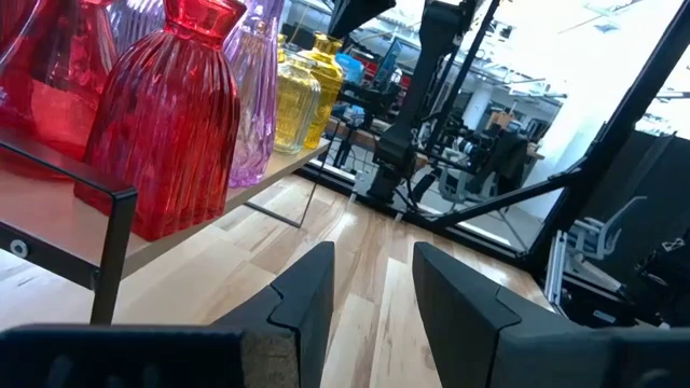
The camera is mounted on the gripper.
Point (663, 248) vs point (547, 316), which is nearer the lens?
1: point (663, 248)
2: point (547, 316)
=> 2
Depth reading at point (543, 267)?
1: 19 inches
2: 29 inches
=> 2
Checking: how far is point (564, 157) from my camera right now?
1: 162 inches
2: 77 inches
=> 1
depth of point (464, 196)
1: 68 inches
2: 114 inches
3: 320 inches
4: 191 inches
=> 2
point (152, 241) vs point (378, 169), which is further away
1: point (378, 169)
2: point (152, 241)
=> 1
